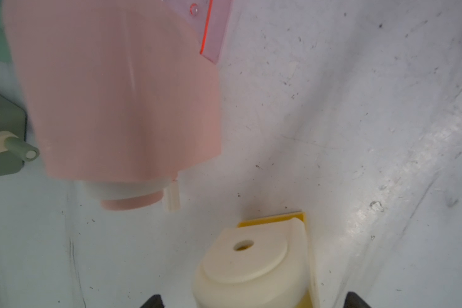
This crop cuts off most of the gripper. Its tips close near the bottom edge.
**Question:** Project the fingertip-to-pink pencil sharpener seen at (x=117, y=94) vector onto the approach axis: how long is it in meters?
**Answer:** About 0.006 m along the axis.

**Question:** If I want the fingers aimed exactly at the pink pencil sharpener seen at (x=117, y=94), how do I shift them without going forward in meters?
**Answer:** Roughly 0.039 m to the left and 0.082 m up.

